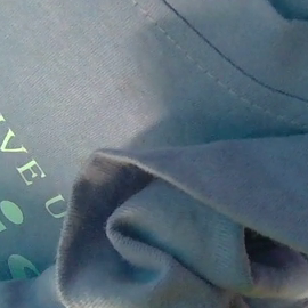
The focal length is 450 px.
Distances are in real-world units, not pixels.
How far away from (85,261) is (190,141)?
0.04m

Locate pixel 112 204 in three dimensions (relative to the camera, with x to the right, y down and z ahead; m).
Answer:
(-0.009, 0.011, 0.096)

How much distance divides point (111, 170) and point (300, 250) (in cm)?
4.1

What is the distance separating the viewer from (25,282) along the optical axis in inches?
6.41

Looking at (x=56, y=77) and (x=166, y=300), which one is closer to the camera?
(x=166, y=300)

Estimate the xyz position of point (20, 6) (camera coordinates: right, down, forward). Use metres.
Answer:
(-0.034, -0.039, 0.124)

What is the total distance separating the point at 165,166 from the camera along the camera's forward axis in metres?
0.08

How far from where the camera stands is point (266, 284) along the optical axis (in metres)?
0.09

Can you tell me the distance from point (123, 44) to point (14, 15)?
0.04 meters

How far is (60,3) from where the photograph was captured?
0.12 meters

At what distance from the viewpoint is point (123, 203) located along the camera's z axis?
87 mm

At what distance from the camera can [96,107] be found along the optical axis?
0.13 m

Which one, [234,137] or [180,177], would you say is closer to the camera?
[180,177]

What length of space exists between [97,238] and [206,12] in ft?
0.17

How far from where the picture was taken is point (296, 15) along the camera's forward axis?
0.09 metres

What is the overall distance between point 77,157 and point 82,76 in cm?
2.7

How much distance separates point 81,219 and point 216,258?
0.099 ft

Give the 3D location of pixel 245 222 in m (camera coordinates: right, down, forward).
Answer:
(0.016, 0.012, 0.077)

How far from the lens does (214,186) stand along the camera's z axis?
79 millimetres

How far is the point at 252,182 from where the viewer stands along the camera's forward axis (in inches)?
3.18

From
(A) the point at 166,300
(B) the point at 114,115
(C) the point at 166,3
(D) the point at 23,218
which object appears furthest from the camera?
(D) the point at 23,218

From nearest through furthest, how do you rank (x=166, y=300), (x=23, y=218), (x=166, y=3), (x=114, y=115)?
(x=166, y=300) → (x=166, y=3) → (x=114, y=115) → (x=23, y=218)

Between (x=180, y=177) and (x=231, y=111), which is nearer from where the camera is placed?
(x=180, y=177)
